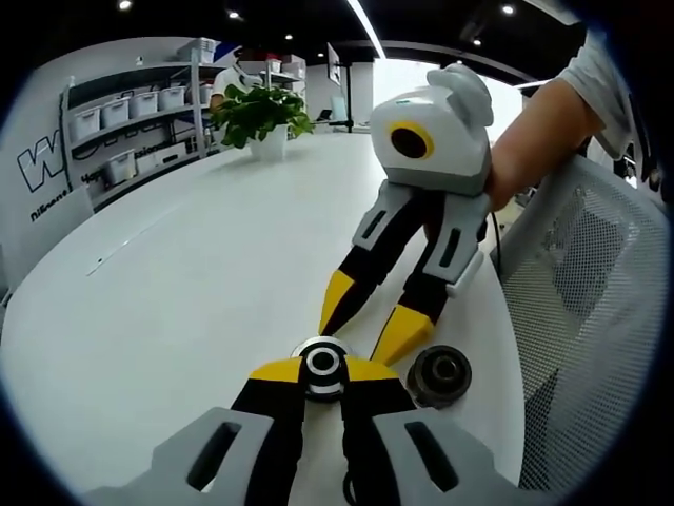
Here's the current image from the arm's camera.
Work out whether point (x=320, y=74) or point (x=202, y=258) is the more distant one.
Point (x=320, y=74)
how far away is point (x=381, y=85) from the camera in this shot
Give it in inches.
155.6 inches
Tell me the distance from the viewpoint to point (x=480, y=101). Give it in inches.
3.3 inches
